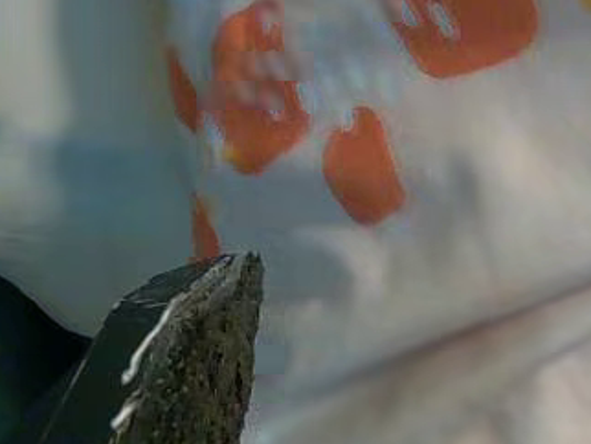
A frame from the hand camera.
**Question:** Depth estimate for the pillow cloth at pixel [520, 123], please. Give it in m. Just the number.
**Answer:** 0.162

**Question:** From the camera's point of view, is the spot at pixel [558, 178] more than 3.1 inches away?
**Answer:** Yep.

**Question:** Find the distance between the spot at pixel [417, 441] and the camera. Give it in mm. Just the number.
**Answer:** 179

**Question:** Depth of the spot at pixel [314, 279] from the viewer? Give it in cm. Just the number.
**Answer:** 18.8

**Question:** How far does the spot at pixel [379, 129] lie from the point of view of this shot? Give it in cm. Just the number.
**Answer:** 17.7

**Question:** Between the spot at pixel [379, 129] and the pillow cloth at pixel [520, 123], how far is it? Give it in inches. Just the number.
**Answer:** 1.3

